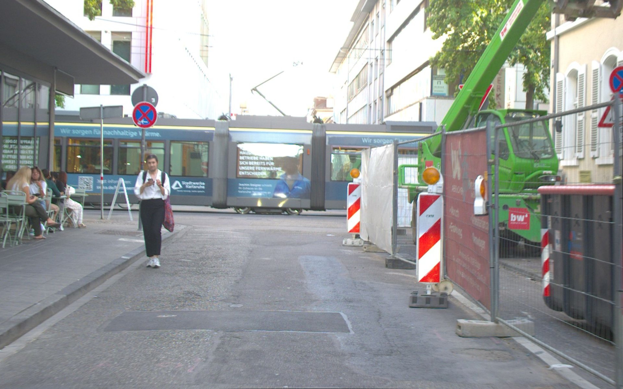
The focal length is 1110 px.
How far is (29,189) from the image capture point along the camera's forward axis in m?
19.6

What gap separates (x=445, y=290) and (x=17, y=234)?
7.81 metres

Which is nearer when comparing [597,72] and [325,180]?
[597,72]

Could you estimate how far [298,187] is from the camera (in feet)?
128

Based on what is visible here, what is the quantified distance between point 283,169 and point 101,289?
2519cm

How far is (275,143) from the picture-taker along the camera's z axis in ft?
128

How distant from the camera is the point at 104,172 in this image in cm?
3883

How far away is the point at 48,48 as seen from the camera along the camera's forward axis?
21.0 meters

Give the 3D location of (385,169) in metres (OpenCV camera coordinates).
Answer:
(1.33, -0.37, 19.48)

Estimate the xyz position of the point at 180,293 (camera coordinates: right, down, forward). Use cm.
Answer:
(-152, 120, 1310)

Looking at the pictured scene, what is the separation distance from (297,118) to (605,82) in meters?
17.5

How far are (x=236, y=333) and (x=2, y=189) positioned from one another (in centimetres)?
882

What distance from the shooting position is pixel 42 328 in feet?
35.0

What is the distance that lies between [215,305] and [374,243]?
1140cm

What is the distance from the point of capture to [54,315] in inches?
441

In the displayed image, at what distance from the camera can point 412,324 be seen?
11317mm

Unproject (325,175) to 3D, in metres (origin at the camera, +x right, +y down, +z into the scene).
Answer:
(0.56, -0.52, 39.03)

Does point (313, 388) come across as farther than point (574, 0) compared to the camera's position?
No

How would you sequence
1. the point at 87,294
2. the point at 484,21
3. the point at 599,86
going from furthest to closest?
the point at 484,21, the point at 599,86, the point at 87,294

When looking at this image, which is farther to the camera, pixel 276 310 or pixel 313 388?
pixel 276 310

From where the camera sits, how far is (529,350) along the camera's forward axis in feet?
32.1

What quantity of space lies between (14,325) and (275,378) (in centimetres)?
316

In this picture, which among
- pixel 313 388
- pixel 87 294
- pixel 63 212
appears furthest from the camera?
pixel 63 212
